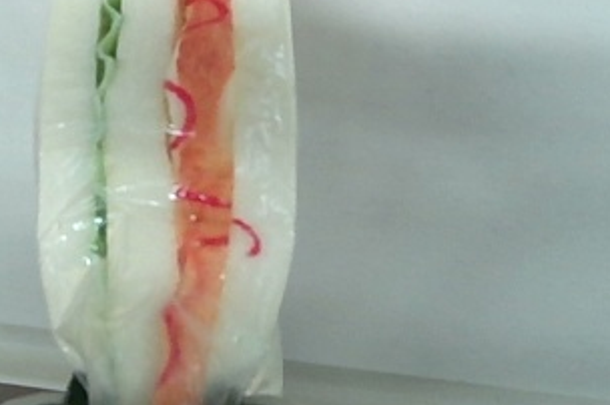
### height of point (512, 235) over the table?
0 millimetres

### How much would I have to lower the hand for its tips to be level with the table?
112 millimetres

